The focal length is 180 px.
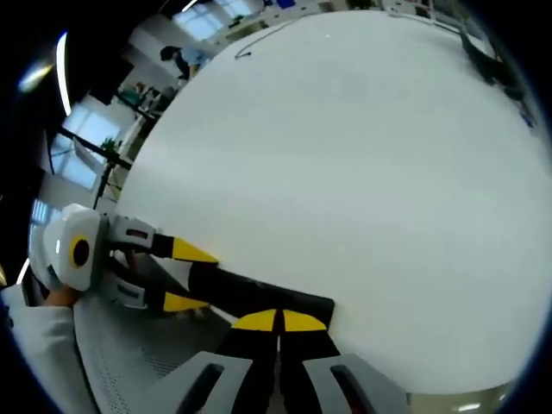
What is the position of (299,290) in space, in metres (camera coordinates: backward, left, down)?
(-0.135, -0.017, 0.054)

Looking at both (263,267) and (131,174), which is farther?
(131,174)

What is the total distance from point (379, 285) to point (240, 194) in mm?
160

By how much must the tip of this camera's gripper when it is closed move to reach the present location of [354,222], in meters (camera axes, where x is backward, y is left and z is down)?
(-0.004, -0.048, -0.054)

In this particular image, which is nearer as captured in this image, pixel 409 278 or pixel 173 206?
pixel 409 278

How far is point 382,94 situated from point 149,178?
509 millimetres

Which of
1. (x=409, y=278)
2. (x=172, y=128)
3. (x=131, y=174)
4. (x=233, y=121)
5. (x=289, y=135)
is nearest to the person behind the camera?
(x=409, y=278)

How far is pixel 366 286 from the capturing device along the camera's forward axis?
11.3cm

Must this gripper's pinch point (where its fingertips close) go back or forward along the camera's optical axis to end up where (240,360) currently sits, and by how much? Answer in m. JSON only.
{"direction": "back", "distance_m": 0.071}

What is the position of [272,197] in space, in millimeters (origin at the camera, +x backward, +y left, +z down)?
(-173, 5, -24)

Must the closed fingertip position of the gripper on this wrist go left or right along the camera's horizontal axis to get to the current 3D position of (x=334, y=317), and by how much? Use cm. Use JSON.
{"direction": "right", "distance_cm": 3.0}

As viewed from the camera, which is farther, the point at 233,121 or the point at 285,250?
the point at 233,121

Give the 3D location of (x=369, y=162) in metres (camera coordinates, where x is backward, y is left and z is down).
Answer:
(-0.139, -0.080, -0.052)

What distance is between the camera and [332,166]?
0.506 feet

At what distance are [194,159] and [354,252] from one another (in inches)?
10.89

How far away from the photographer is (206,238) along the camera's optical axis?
0.198 metres

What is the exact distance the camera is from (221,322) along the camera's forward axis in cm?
15.0

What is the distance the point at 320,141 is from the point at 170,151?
1.183 ft

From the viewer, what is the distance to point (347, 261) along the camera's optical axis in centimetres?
12.6

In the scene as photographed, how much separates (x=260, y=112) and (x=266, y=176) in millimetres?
123

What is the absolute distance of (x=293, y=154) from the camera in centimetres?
17.8

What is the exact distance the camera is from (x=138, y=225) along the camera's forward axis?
5.18 inches

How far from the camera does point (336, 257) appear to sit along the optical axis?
0.130 m

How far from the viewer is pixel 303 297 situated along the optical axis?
116 millimetres

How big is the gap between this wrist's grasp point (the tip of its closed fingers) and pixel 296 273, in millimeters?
19

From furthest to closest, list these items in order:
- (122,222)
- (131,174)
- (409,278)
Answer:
(131,174) → (122,222) → (409,278)

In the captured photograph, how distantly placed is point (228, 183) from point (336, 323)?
184 mm
